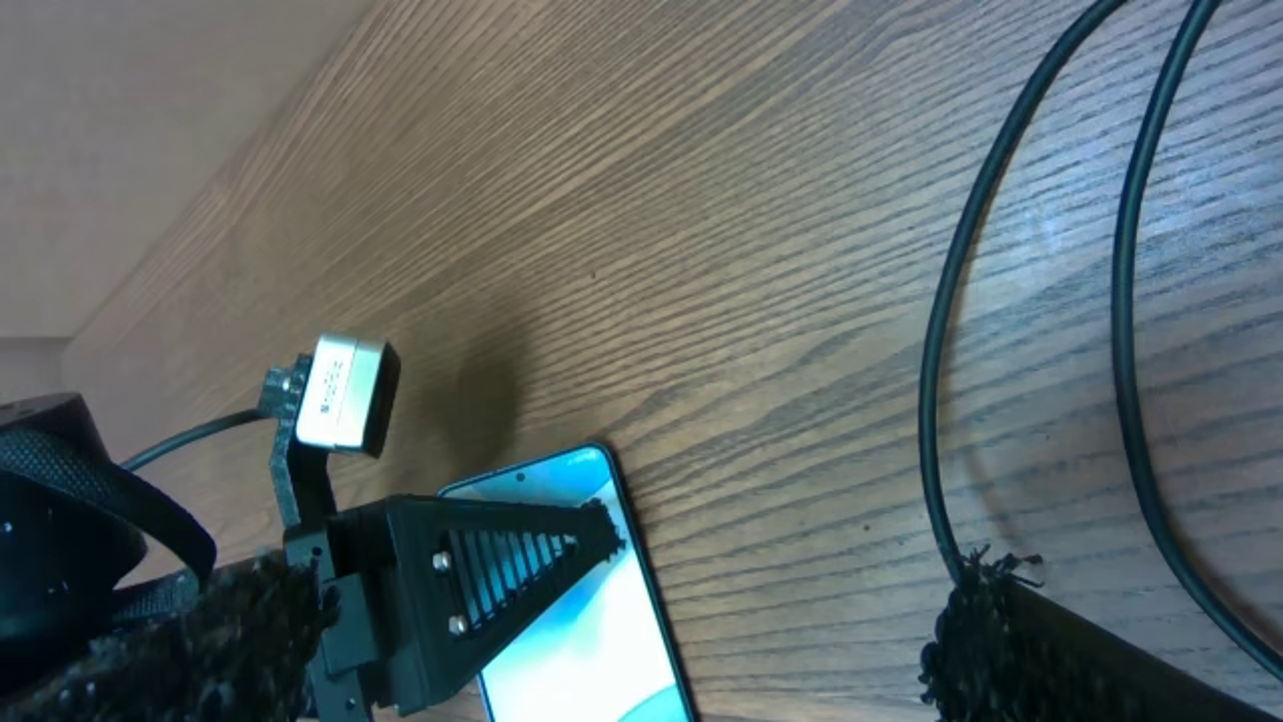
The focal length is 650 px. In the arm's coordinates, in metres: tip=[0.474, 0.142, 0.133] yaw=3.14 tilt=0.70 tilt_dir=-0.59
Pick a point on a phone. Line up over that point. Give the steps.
Phone: pixel (590, 668)
Where the gripper would land: (887, 446)
Offset right in the image: about -0.119 m
Offset up in the image: about -0.110 m
Image right, in the arm's axes = (cos(yaw), sin(yaw)) = (cos(3.14), sin(3.14)) = (-1.000, 0.002)
Image up, in the arm's axes = (-sin(yaw), cos(yaw)) = (-0.002, -1.000)
Move = offset right * image right + offset up * image up = -0.119 * (-1.000, 0.002) + (-0.110) * (-0.002, -1.000) = (0.119, 0.110) m
Goal = tip + move = (0.474, 0.142) + (0.119, 0.110) = (0.593, 0.252) m
Length of the move = sqrt(0.119^2 + 0.110^2) = 0.162 m
Lined up to begin with (within 0.02 m)? 0.162 >= 0.02, so no
